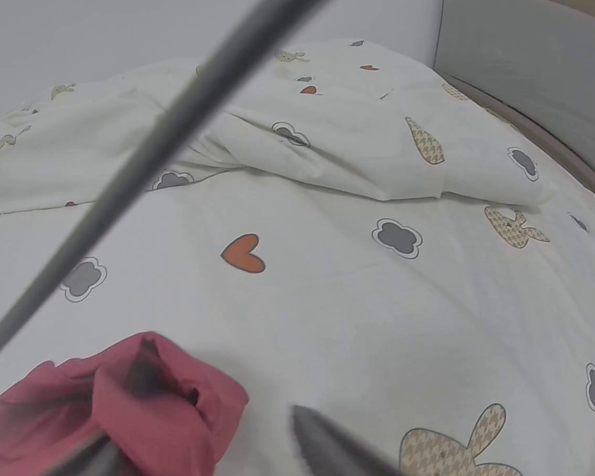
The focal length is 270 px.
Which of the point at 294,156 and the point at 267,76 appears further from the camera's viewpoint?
the point at 267,76

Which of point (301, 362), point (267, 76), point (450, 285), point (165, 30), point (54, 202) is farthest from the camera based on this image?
point (165, 30)

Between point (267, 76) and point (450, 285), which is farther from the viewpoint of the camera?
point (267, 76)

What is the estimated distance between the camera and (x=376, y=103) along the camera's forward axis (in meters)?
0.299

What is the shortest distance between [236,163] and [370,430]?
0.274 m

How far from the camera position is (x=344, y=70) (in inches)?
21.04

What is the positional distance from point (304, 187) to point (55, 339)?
0.267m

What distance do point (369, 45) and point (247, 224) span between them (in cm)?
63.5

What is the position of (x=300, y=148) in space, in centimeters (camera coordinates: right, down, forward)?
(0.5, -8.8, 27.2)

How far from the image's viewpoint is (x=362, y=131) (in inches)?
10.61

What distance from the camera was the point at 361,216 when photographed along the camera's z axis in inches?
10.43

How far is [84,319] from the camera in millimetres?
157

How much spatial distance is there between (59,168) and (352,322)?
1.233 feet

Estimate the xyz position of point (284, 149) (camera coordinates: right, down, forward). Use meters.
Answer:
(-0.011, -0.088, 0.273)

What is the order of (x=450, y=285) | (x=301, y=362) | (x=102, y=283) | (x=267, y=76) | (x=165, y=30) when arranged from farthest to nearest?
(x=165, y=30), (x=267, y=76), (x=450, y=285), (x=102, y=283), (x=301, y=362)

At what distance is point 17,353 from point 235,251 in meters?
0.201

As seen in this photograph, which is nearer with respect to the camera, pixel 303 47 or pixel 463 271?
pixel 463 271

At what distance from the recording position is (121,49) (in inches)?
21.49

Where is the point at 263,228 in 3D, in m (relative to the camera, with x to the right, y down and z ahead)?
(-0.030, -0.008, 0.242)

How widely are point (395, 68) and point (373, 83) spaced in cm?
9.3

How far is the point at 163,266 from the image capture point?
0.665 ft

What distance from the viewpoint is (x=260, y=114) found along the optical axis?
0.916 ft

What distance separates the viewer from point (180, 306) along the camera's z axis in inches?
6.98
